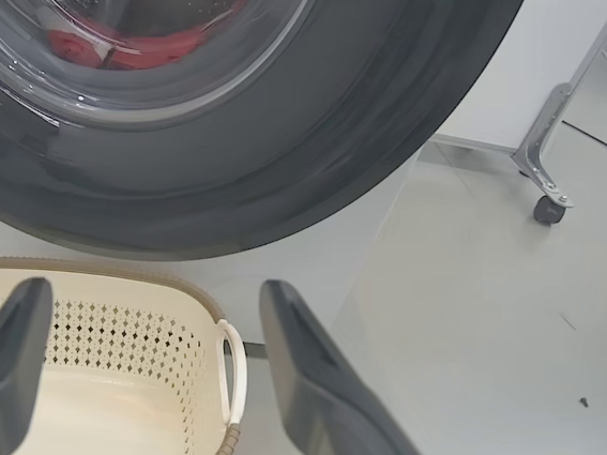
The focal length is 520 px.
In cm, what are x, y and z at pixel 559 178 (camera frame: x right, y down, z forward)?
(59.8, -11.5, 145.2)

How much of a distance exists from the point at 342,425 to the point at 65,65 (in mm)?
427

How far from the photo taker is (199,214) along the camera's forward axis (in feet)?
1.19

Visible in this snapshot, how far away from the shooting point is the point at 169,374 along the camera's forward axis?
22.03 inches

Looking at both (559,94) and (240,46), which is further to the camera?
(559,94)

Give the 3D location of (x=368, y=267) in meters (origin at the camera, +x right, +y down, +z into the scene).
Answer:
(0.100, 0.067, 0.908)

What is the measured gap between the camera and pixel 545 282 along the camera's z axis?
3.421ft

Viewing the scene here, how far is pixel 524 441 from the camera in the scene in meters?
0.71

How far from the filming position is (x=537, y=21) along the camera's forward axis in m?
1.12

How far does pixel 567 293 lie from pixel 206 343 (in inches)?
29.47

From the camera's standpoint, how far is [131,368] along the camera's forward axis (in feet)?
1.85

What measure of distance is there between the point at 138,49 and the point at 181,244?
0.609ft

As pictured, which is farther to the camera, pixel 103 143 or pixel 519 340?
pixel 519 340

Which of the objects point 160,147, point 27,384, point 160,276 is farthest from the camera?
point 160,276

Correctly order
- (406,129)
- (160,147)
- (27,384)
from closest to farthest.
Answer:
(27,384) → (406,129) → (160,147)

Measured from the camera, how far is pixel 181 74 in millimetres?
433

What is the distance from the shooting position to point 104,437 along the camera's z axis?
0.51 metres

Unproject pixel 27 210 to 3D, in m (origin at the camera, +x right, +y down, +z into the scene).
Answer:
(-0.209, -0.013, 0.367)

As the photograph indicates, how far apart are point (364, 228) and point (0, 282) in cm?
36.7

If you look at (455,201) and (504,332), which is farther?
(455,201)

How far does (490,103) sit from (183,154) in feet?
3.23

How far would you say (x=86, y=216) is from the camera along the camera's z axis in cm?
36.8

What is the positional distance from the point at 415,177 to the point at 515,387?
1.803 feet
